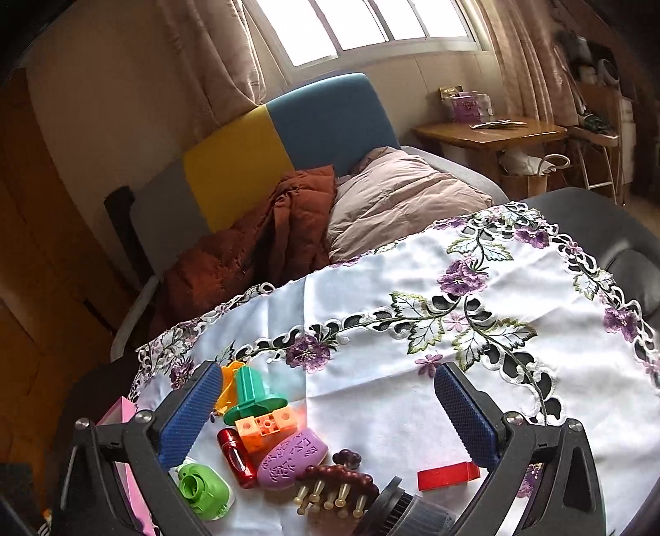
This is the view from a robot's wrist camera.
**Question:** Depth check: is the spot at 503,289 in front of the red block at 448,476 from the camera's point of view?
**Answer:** No

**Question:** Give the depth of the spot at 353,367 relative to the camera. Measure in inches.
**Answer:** Roughly 10 inches

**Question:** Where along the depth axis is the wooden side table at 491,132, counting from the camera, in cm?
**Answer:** Roughly 61 centimetres

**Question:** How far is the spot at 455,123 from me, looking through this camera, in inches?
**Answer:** Roughly 33 inches

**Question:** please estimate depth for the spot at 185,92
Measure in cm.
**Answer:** Roughly 71 centimetres

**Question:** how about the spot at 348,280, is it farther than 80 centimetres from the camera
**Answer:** No

